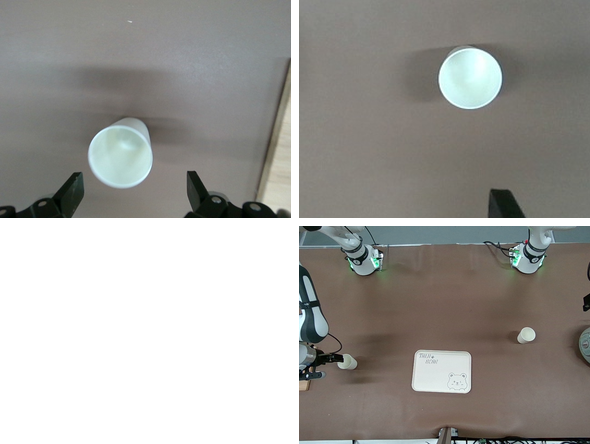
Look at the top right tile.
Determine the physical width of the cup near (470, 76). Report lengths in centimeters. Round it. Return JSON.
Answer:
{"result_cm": 8}
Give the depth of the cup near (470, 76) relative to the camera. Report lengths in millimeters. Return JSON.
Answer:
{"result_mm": 542}
